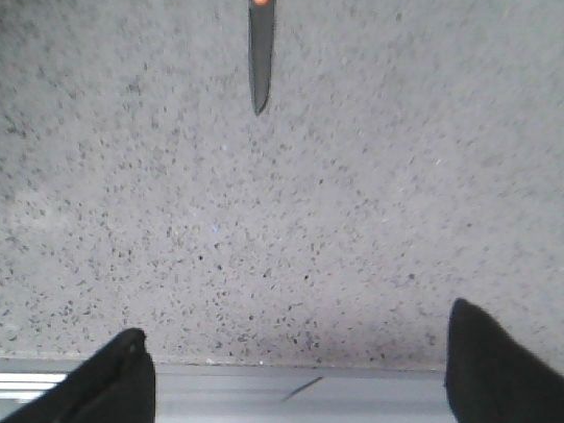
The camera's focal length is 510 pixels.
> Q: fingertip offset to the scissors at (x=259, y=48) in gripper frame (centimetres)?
2.5 centimetres left, then 6.0 centimetres up, then 21.5 centimetres forward.
